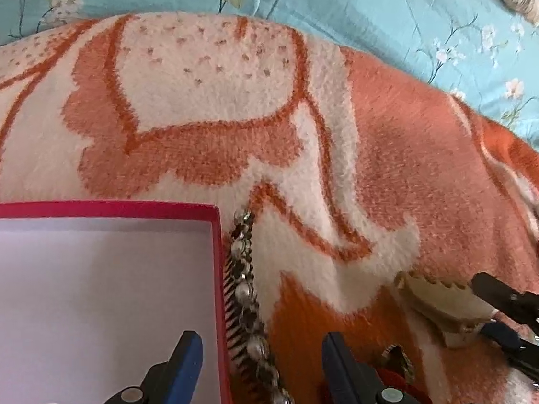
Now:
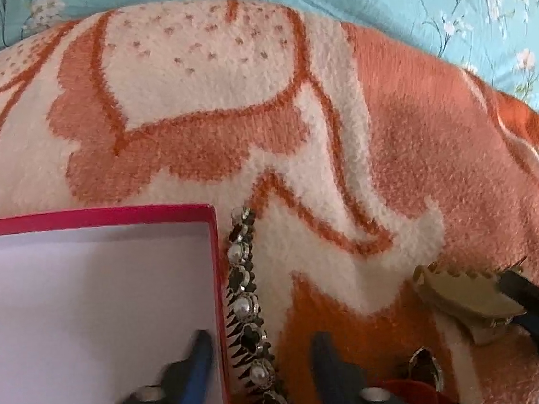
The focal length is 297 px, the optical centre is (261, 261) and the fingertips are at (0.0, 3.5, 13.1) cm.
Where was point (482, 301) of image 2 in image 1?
[456, 307]
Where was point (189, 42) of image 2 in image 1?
[199, 54]
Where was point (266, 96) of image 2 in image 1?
[265, 111]
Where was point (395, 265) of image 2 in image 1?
[373, 271]
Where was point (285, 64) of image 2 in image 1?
[285, 83]
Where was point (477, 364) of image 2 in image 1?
[447, 363]
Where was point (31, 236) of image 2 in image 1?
[42, 221]
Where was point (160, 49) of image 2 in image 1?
[172, 58]
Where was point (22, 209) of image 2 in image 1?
[34, 196]
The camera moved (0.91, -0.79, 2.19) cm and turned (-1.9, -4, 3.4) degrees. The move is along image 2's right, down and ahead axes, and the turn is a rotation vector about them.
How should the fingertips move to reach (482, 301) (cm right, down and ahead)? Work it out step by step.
Same point in image 1: (456, 307)
Lens distortion: too large to triangulate
Depth by eye ≈ 15.6 cm
Right of the camera ≈ 14.8 cm
Down from the camera ≈ 2.7 cm
Offset = (right, down, depth) − fingertips = (14.8, 2.7, 15.6) − (0.0, 3.5, 13.1) = (14.8, -0.8, 2.5) cm
If I closed now, would that point be between the fingertips? no
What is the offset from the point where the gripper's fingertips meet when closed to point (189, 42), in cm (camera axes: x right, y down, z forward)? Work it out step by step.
Same point in image 1: (199, 54)
Lens distortion: noticeable, but triangulation still works here
With the camera's turn undone = (199, 54) rotated by (1.9, 4, -3.4) degrees = (207, 46)
Shift in x = 207 − 189 = 18 px
Pixels from centre = 207 − 261 = -54 px
Depth = (focal length × move right − pixels from centre × move ahead) / shift = (297 × 0.91 − (-54) × 2.19) / 18 = (270.27 − (-118.26)) / 18 = 388.53 / 18 = 21.6 cm
Right of the camera ≈ -6.7 cm
Down from the camera ≈ -20.5 cm
Offset = (right, down, depth) − fingertips = (-6.7, -20.5, 21.6) − (0.0, 3.5, 13.1) = (-6.7, -24.0, 8.5) cm
If I closed now, would that point be between the fingertips? no
